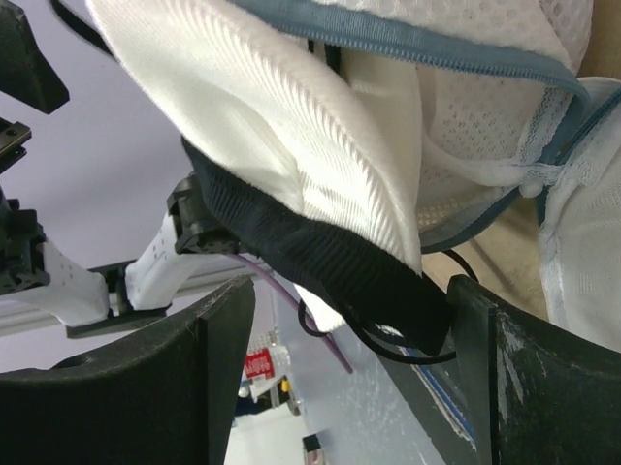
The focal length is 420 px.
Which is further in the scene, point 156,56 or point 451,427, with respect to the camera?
point 451,427

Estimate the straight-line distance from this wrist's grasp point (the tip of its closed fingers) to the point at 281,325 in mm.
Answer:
761

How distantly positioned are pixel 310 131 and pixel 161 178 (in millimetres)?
688

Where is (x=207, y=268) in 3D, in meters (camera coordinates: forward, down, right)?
(0.814, 0.069, -0.191)

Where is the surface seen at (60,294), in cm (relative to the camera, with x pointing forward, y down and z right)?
(50.4, 7.0, -28.1)

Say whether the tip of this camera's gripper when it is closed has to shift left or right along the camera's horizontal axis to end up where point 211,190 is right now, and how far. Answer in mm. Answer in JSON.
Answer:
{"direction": "left", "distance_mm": 46}

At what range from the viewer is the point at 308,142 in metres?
0.10

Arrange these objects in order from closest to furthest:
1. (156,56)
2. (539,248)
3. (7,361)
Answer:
(156,56), (539,248), (7,361)

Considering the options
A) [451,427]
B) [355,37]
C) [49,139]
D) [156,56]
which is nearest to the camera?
[355,37]

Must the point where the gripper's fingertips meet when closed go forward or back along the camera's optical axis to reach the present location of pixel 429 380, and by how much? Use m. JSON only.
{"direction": "forward", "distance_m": 0.132}

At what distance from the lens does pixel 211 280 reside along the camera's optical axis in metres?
0.82

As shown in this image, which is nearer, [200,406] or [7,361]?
[200,406]

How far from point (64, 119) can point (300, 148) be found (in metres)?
0.67

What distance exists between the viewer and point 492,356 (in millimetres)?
100

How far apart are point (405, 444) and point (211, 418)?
290mm

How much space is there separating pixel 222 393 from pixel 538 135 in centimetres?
12.4

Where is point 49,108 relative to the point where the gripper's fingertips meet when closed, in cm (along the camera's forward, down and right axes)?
(14.5, -9.9, -18.4)

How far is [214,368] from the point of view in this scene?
11.0 centimetres

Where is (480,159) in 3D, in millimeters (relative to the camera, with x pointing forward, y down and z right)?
(131, -24, 55)

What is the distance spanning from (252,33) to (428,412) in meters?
0.28

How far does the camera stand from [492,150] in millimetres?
129

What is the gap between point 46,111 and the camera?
0.968ft

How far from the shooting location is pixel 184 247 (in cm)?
46.0

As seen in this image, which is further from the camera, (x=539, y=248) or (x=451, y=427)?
(x=451, y=427)

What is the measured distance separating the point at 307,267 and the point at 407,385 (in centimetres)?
24.5

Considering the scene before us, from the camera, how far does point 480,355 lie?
108mm

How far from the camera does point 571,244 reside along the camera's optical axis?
15.1 cm
